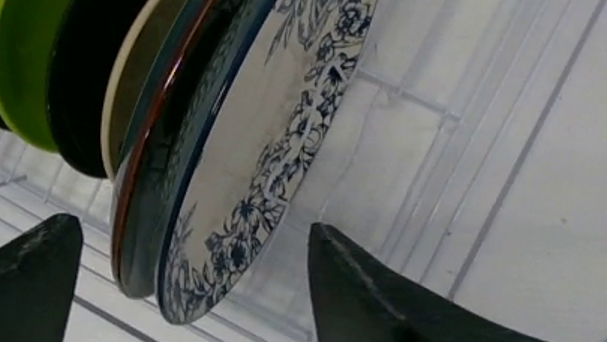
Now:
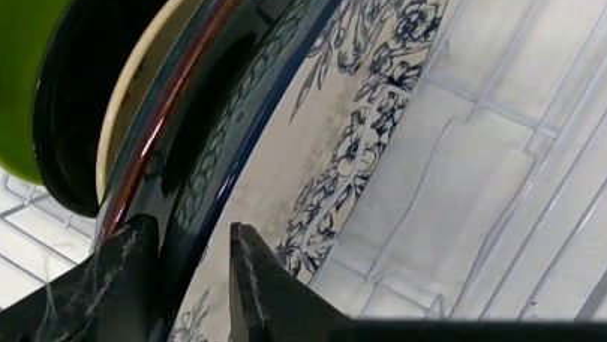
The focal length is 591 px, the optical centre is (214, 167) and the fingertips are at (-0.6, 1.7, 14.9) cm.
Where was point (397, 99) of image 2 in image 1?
[337, 87]
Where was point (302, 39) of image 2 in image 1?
out of view
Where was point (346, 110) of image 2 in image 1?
[299, 86]
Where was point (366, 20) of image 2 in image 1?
[318, 2]
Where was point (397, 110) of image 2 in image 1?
[337, 96]
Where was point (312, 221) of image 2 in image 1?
[268, 186]
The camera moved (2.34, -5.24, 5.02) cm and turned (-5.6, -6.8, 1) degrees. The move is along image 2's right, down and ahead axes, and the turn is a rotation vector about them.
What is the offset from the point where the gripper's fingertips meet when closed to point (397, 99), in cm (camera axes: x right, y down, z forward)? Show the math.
Match in image 1: (337, 87)
Lens distortion: small
Corrected for the turn = (337, 87) rotated by (5.6, 6.8, -1) degrees = (414, 21)
Shift in y = 21 - 99 = -78 px
Pixels from centre = 21 - 167 = -146 px
Depth = (focal length * move down - pixels from centre * move ahead) / shift = (591 * (-5.24) - (-146) * 5.02) / (-78) = (-3096.84 - (-732.92)) / (-78) = -2363.92 / (-78) = 30.3 cm
Right of the camera = (x - centre x) * depth / focal length = (397 - 214) * 30.3 / 591 = 9.4 cm
Down from the camera = (y - centre y) * depth / focal length = (99 - 167) * 30.3 / 591 = -3.5 cm
Offset = (right, down, depth) - fingertips = (9.4, -3.5, 30.3) - (-0.6, 1.7, 14.9) = (10.0, -5.2, 15.4) cm
Between the fingers? no
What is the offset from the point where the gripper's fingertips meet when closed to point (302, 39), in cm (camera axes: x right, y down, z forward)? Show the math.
Match in image 1: out of view, so can't triangulate
Depth: about 13.1 cm
Right of the camera = (x - centre x) * depth / focal length = (302 - 214) * 13.1 / 591 = 2.0 cm
Down from the camera = (y - centre y) * depth / focal length = (39 - 167) * 13.1 / 591 = -2.8 cm
Offset = (right, down, depth) - fingertips = (2.0, -2.8, 13.1) - (-0.6, 1.7, 14.9) = (2.6, -4.5, -1.8) cm
Between the fingers? no
